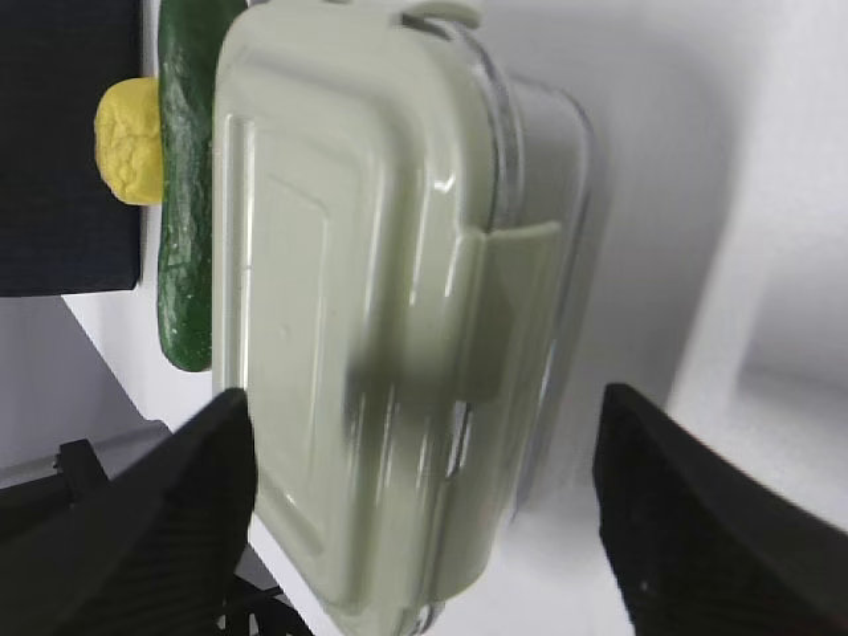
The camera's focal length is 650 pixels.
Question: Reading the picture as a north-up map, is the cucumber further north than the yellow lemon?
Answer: yes

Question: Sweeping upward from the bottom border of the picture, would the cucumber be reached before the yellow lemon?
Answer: no

